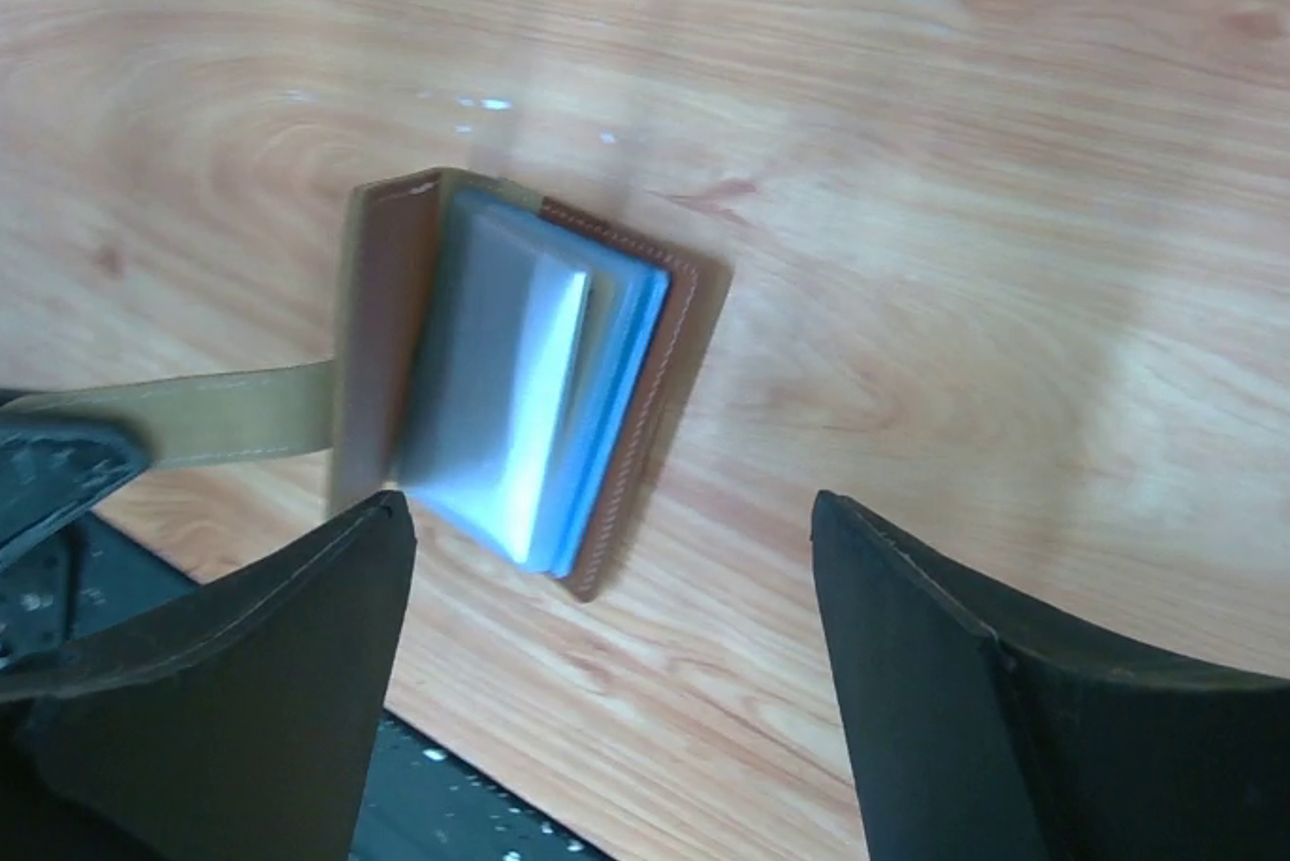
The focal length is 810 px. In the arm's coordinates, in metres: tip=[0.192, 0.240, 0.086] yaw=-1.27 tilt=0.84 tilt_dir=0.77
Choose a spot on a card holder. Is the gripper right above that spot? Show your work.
Card holder: pixel (240, 417)
Spot straight below the gripper: (722, 445)
Gap right in the picture ~ -0.087 m
Gap up in the picture ~ 0.012 m
Picture right, in the arm's axes = (cos(yaw), sin(yaw)) = (cos(-1.27), sin(-1.27)) = (0.296, -0.955)
Picture up, in the arm's axes = (-sin(yaw), cos(yaw)) = (0.955, 0.296)
Move = gap right * picture right + gap up * picture up = -0.087 * (0.296, -0.955) + 0.012 * (0.955, 0.296) = (-0.014, 0.087) m
Goal = tip + move = (0.192, 0.240) + (-0.014, 0.087) = (0.178, 0.327) m
Distance to move = sqrt((-0.014)**2 + 0.087**2) = 0.088 m
Lined up (within 0.02 m)? 0.088 >= 0.02, so no
